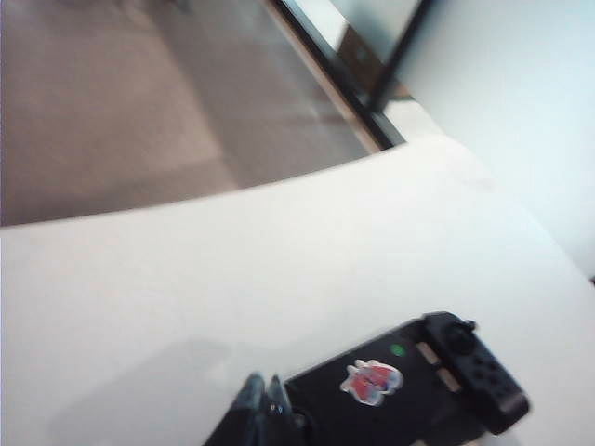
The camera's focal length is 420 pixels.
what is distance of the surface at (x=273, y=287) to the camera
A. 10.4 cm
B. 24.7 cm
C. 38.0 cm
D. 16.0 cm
C. 38.0 cm
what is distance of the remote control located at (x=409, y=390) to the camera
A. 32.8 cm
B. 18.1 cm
A. 32.8 cm
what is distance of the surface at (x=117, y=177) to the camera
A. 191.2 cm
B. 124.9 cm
B. 124.9 cm
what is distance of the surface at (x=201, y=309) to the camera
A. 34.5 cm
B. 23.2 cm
A. 34.5 cm
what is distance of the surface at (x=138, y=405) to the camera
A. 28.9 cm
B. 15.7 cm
A. 28.9 cm
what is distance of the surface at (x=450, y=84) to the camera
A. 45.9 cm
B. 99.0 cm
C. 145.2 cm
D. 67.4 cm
C. 145.2 cm
